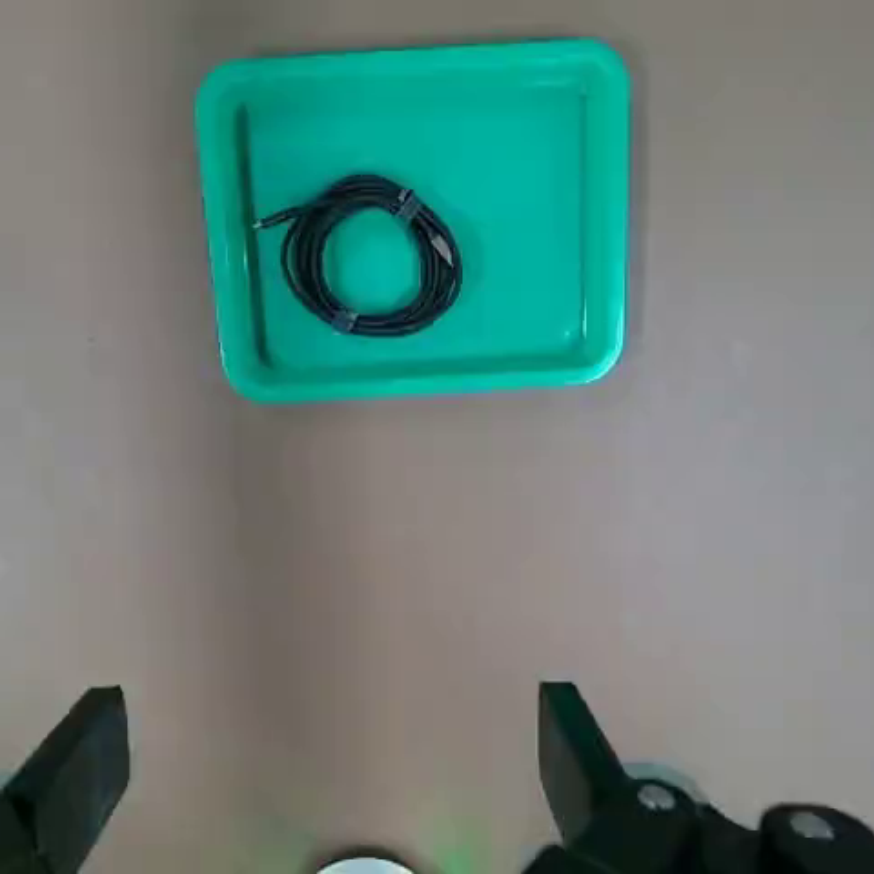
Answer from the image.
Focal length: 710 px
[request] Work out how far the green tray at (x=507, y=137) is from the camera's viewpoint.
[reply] Approximately 56.8 centimetres
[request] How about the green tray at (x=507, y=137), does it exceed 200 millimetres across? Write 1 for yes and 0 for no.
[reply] 1
